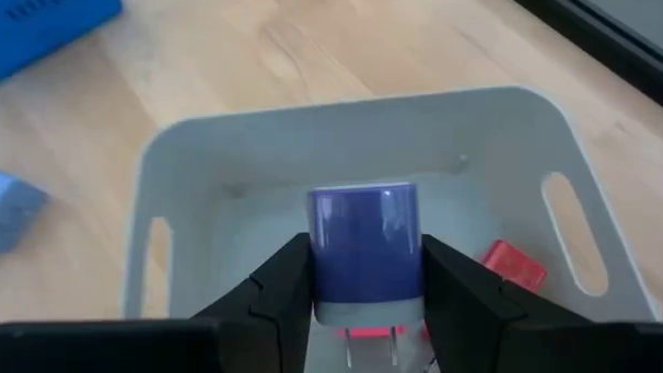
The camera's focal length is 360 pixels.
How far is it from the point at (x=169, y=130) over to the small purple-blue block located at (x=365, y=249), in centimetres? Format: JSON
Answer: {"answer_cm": 11.7}
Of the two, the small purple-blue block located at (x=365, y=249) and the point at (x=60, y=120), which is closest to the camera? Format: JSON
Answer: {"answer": "small purple-blue block located at (x=365, y=249)"}
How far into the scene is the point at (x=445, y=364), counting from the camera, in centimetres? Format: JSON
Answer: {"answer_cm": 8.1}
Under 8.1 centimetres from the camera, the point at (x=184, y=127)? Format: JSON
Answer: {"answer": false}
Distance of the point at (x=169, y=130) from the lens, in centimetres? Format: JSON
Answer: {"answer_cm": 15.9}
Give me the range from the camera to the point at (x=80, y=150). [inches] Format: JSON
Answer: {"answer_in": 9.8}
